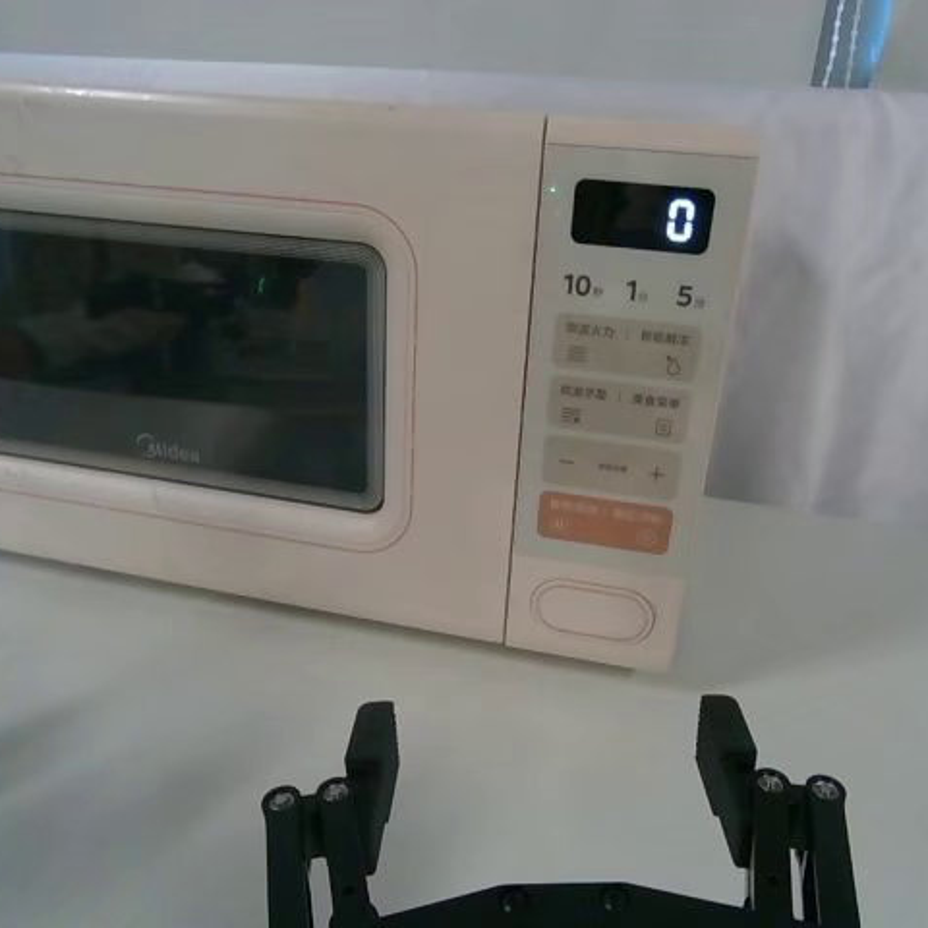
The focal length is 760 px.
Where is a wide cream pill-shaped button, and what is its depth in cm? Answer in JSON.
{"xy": [594, 609], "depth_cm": 35.2}
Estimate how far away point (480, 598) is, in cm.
36.3
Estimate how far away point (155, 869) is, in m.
0.26
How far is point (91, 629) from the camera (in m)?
0.38
